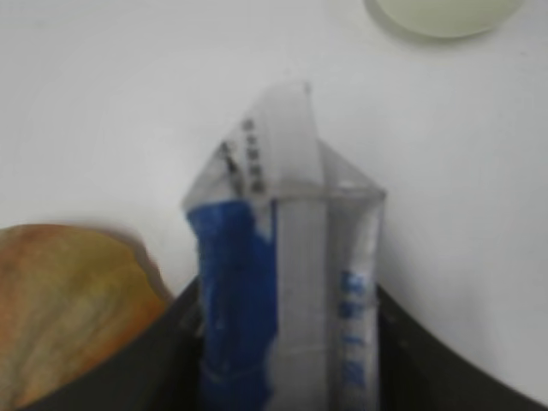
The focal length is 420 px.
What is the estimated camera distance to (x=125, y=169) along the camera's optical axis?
0.173 m

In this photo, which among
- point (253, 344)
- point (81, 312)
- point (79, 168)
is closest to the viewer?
point (253, 344)

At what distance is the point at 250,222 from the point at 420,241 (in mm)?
129

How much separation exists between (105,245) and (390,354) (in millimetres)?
105

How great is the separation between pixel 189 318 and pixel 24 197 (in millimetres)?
117

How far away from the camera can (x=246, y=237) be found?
6.5 cm

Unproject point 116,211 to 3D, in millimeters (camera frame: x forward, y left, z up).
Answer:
(172, 65, -7)

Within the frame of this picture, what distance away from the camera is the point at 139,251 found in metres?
0.171

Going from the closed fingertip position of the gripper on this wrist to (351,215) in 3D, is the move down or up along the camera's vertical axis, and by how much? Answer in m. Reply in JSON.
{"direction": "up", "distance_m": 0.029}

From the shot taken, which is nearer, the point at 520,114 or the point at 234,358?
the point at 234,358

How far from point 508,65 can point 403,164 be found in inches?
2.49

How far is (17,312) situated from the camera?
0.392ft

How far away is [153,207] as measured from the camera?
0.173 meters

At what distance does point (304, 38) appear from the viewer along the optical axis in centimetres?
17.9

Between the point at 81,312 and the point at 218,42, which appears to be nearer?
the point at 81,312

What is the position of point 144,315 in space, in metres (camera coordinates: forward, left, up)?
(0.143, 0.045, -0.041)

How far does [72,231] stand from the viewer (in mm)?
143

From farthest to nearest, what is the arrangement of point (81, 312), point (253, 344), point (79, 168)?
point (79, 168), point (81, 312), point (253, 344)

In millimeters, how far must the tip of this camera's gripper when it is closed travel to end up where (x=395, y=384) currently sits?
48

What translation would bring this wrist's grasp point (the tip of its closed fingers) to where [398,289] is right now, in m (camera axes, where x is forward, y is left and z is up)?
(0.055, -0.048, -0.007)

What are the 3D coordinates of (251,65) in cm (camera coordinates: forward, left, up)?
(17.8, 1.1, 5.4)

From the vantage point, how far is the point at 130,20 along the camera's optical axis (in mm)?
175

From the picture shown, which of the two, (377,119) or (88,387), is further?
(377,119)

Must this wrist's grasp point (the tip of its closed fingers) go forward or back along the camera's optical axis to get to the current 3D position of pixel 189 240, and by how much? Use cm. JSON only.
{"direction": "forward", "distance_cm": 5.2}

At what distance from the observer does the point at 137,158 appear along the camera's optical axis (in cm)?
17.4

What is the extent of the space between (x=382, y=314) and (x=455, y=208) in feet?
0.336

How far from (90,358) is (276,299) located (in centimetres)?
8.7
